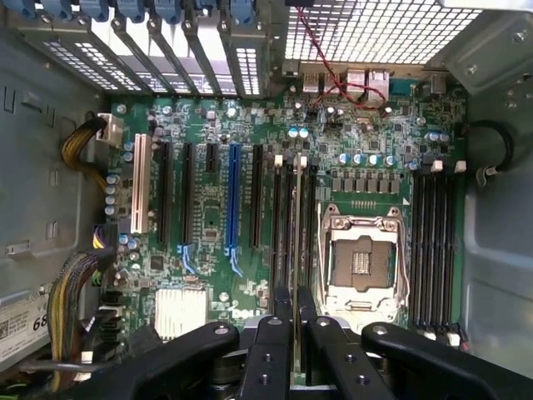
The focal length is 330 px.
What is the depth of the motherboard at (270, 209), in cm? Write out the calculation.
Real size ≈ 31.7 cm
Opposite edges: (106, 216), (460, 201)
Size in the image = √((460 - 106)² + (216 - 201)²) = 354 px
Depth = focal length · real size / size in the image = 330 · 31.7 / 354 = 29.6 cm
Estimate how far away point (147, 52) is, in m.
0.214
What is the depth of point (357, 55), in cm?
24.6
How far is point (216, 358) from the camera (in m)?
0.096
